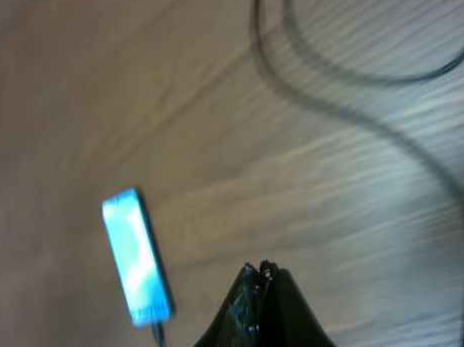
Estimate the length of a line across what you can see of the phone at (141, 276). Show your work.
Actual size ≈ 16.6 cm
Opposite edges: (119, 194), (155, 323)
Size in the image = √((155 - 119)² + (323 - 194)²) = 134 px
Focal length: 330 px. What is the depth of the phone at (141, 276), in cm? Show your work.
Depth = focal length × actual size / size in the image = 330 × 16.6 / 134 = 40.9 cm
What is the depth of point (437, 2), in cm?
24.7
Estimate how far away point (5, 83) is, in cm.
55.2
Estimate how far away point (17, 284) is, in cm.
55.7
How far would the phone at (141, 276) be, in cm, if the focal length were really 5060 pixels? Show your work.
Depth = focal length × actual size / size in the image = 5060 × 16.6 / 134 = 626.8 cm
